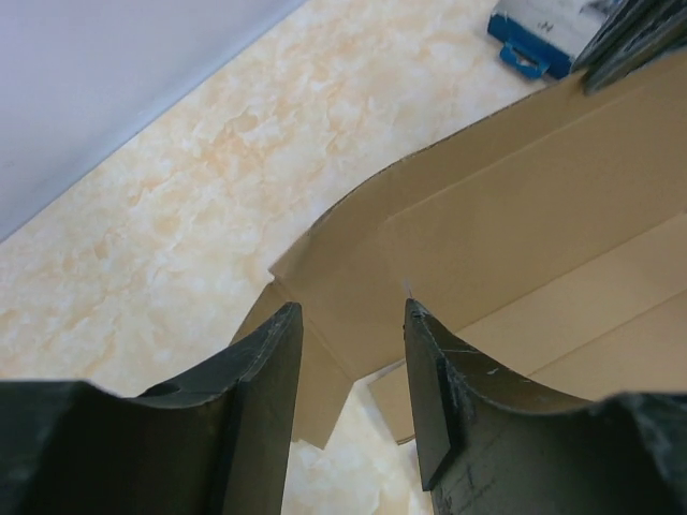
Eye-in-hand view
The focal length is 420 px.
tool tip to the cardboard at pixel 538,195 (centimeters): 15.7
